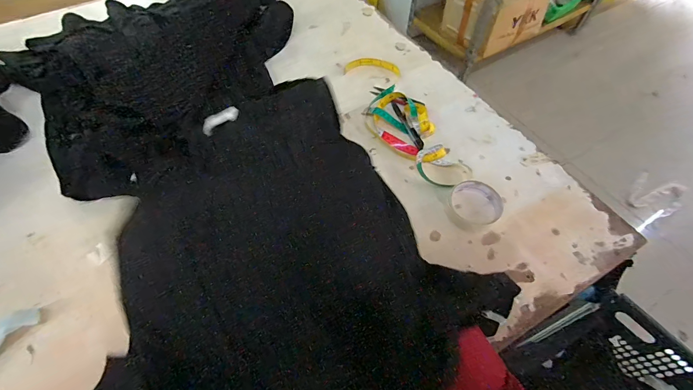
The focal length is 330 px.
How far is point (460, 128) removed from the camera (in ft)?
2.057

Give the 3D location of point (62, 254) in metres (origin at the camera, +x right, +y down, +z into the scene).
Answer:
(-0.426, 0.090, 0.493)

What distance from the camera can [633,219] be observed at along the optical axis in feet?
4.474

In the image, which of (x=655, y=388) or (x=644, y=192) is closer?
(x=655, y=388)

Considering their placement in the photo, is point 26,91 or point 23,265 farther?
point 26,91

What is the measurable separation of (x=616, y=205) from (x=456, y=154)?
1.292m

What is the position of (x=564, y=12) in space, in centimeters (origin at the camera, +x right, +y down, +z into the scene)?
(118.8, -99.2, 179.2)

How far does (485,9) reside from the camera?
1419 mm

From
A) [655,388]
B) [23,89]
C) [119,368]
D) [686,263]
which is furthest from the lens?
[686,263]

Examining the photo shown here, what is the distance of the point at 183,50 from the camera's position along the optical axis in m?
0.654

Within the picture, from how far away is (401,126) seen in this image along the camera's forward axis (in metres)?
0.610

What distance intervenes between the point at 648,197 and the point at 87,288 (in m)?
1.862

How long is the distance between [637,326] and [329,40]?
1.055 metres

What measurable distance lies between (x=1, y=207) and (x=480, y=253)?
78.0 centimetres

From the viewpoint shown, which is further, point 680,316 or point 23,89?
point 680,316

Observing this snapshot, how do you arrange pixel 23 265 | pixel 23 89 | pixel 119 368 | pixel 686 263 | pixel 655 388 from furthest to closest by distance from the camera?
pixel 686 263 > pixel 655 388 > pixel 23 89 > pixel 23 265 > pixel 119 368

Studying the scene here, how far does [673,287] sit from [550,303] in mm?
1496

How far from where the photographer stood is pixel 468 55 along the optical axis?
5.025 feet

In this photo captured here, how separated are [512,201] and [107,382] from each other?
0.603m

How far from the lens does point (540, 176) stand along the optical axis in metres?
0.564

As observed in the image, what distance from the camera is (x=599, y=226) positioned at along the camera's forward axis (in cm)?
51.0

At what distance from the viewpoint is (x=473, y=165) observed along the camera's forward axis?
578mm

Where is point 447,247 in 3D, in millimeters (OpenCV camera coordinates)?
(152, 79, 494)
